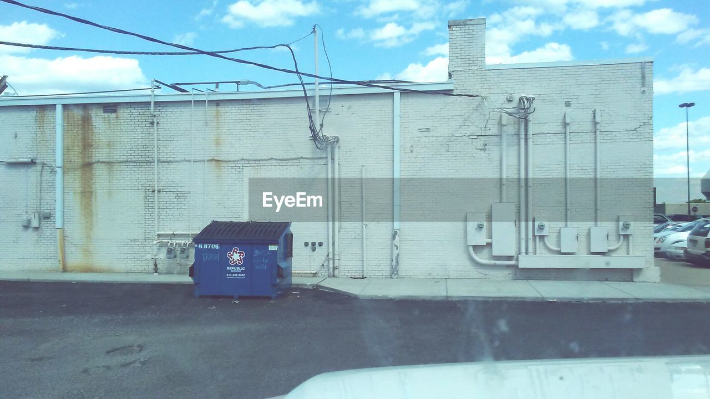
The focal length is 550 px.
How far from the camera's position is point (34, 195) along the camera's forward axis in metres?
14.4

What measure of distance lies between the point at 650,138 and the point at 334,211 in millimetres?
7399

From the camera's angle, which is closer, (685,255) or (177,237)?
(177,237)

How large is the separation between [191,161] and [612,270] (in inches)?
409

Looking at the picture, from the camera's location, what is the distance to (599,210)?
41.1 feet

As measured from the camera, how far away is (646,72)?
40.8 ft

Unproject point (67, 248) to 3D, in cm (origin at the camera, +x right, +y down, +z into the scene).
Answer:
(-742, 127, 1424)

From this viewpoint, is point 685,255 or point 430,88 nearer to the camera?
point 430,88

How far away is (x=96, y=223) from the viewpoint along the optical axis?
559 inches

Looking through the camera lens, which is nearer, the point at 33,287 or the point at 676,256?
the point at 33,287

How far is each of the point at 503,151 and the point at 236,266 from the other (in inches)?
260

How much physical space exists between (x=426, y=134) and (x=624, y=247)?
520cm

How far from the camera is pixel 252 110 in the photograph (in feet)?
44.9

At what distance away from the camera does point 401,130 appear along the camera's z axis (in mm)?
13188

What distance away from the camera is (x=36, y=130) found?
1438 cm

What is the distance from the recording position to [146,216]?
1400cm

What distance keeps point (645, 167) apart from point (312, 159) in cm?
768

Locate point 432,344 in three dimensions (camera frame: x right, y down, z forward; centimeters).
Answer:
(101, 189, 716)

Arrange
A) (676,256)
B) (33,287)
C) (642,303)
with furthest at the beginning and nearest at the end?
(676,256) → (33,287) → (642,303)

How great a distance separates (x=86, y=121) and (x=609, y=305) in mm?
12930

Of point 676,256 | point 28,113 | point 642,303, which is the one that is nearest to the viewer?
point 642,303

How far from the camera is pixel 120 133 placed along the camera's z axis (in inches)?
555

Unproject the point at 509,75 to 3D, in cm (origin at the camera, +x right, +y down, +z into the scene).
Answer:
(359, -290, 1281)
